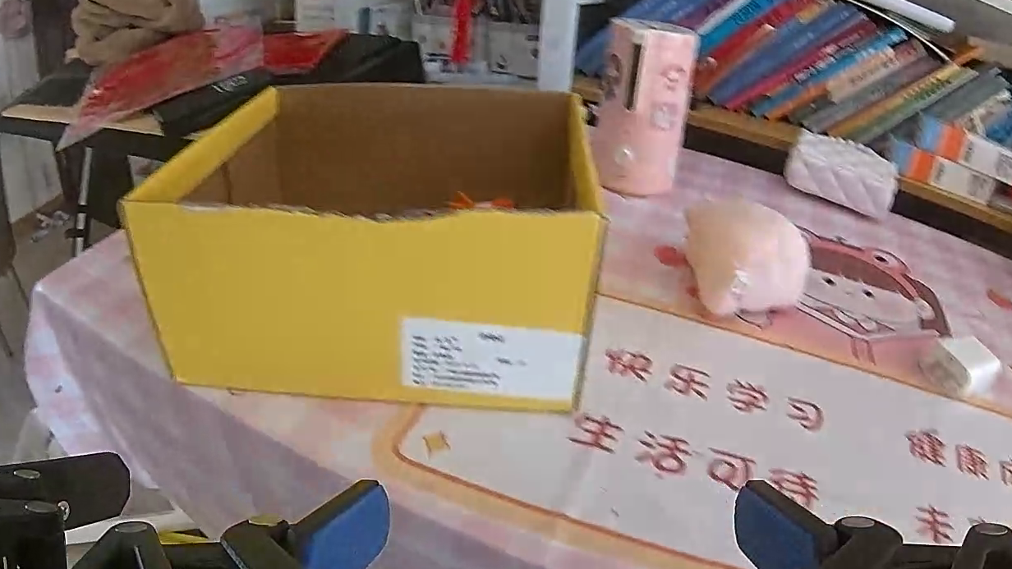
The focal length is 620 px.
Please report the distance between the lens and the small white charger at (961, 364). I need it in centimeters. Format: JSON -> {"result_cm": 35.6}
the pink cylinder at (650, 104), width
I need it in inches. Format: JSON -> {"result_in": 3.2}
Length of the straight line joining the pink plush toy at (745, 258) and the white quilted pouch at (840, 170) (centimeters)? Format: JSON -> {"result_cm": 30.6}
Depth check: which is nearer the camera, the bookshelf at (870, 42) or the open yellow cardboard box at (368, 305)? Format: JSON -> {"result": "open yellow cardboard box"}
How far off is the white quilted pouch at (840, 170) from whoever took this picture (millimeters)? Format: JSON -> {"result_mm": 583}
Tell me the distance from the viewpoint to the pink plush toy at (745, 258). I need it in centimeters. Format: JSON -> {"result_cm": 37.4}
